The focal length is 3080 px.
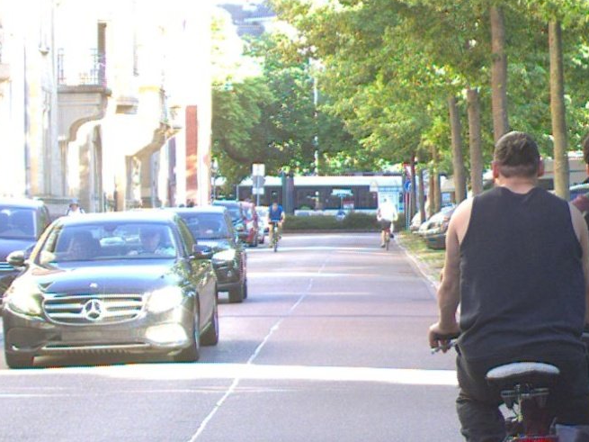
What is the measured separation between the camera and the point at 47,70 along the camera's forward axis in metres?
73.6

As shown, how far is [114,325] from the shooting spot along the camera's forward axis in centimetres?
2935

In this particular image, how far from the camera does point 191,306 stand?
2943 cm

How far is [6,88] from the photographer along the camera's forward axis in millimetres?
68522

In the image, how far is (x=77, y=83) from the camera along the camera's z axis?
77.3m
